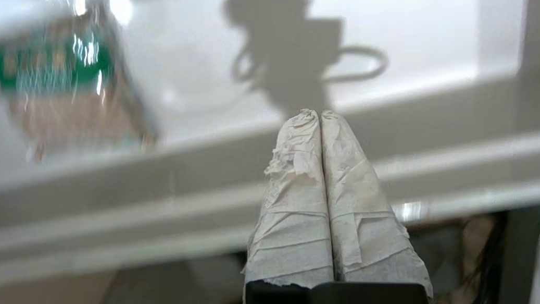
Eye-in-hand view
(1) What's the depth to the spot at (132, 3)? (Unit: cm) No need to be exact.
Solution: The camera is separated from the spot at (132, 3) by 42 cm.
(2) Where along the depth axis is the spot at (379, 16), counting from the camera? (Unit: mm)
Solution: The distance between the lens and the spot at (379, 16) is 400 mm.
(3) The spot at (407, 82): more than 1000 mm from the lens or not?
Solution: no
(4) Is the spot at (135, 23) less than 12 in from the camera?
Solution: no
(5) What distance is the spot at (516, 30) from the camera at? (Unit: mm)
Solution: Along the camera's viewing axis, the spot at (516, 30) is 391 mm out.
